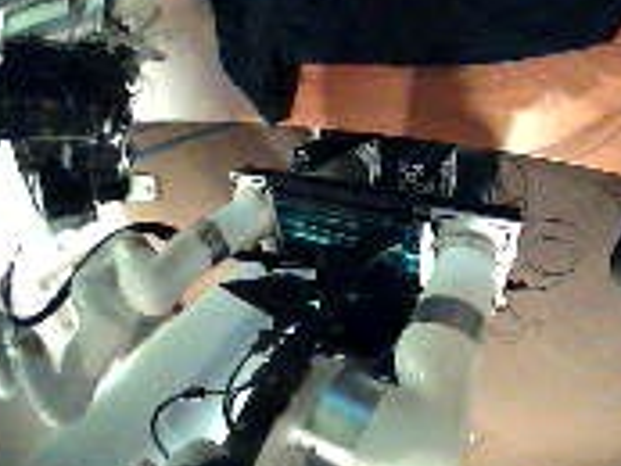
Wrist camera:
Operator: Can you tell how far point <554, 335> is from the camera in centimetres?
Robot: 101.5 cm.
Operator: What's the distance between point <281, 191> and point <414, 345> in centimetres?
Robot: 40.0 cm.
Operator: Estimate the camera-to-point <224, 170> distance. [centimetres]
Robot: 201.9 cm.
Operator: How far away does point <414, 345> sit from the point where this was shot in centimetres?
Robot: 24.7 cm.
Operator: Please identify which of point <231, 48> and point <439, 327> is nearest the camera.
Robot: Point <439, 327>.
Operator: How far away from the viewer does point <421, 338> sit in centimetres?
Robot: 24.8 cm.
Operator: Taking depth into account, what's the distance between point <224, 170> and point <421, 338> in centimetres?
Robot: 200.6 cm.
